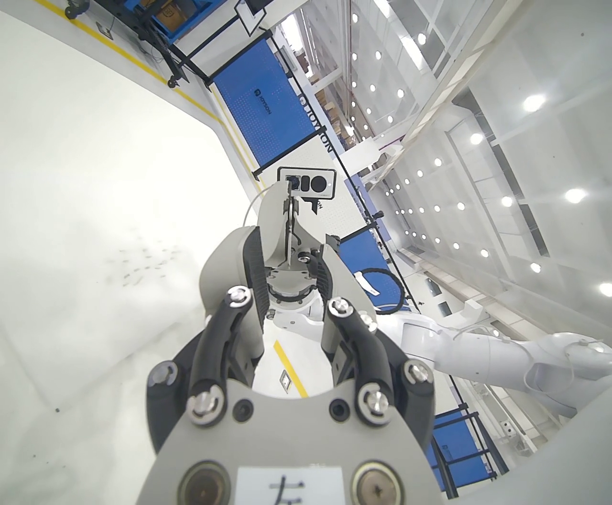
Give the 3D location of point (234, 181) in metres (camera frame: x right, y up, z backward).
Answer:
(-0.182, 0.206, -0.661)

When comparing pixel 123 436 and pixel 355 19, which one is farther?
pixel 355 19

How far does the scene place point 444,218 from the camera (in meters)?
5.86

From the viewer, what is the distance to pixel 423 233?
6706 millimetres

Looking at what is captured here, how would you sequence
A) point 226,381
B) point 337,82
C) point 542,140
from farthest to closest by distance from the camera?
point 337,82
point 542,140
point 226,381

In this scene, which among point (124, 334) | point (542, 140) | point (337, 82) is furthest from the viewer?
point (337, 82)

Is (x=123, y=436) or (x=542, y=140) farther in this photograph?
(x=542, y=140)

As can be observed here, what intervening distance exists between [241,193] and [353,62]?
6.77 m

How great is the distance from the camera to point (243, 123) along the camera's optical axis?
3061 millimetres

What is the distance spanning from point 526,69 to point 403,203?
159.22 inches

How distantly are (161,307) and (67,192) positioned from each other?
159 mm

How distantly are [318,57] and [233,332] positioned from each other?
24.056 ft

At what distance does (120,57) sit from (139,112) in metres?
2.07

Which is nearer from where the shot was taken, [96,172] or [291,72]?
[96,172]

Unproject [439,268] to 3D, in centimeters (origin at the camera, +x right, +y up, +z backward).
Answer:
(412.7, -46.9, -652.1)

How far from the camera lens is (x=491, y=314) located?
16.497ft

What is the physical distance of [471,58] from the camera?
121.02 inches

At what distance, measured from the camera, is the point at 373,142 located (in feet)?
17.21

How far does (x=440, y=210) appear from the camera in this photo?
19.280 feet

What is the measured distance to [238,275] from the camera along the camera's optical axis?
102mm

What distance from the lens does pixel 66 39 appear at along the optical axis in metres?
1.16

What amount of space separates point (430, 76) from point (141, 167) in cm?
543.2

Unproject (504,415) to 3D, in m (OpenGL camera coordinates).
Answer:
(4.180, -3.281, -4.211)
